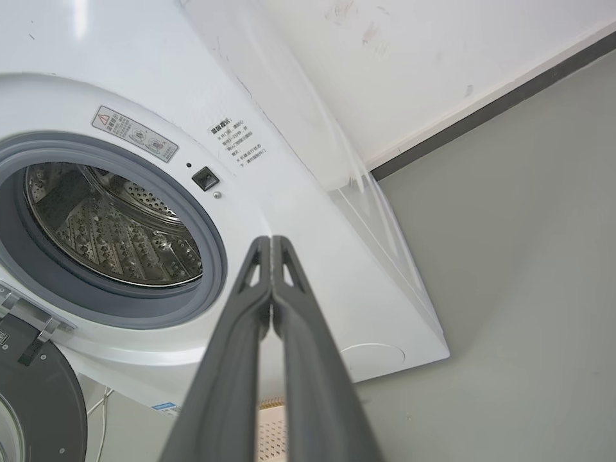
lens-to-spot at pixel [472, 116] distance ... 88.4 centimeters
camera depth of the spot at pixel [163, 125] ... 29.0 centimeters
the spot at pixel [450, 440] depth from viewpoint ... 47.9 centimeters
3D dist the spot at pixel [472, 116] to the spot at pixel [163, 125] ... 84.8 centimeters
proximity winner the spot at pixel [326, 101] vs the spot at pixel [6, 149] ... The spot at pixel [6, 149]
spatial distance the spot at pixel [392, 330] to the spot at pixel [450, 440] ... 18.0 centimeters
